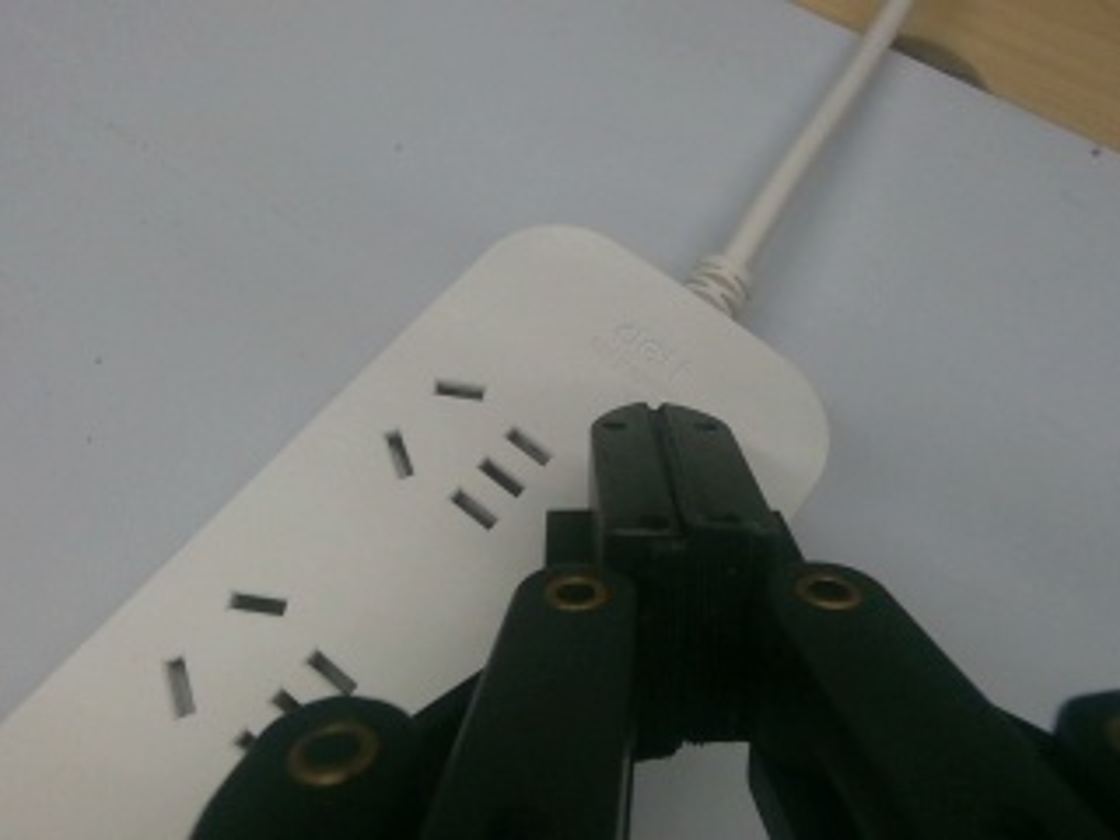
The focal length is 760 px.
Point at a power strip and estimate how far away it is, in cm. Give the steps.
Position in the image: (337, 589)
Opposite edges: (3, 721), (737, 327)
Apparent span = √((737 − 3)² + (721 − 327)²) = 833 px
Real span ≈ 11.9 cm
Depth = focal length × real span / apparent span = 760 × 11.9 / 833 = 10.9 cm
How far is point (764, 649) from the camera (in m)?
0.07
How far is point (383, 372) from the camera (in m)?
0.12
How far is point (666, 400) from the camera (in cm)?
12.3
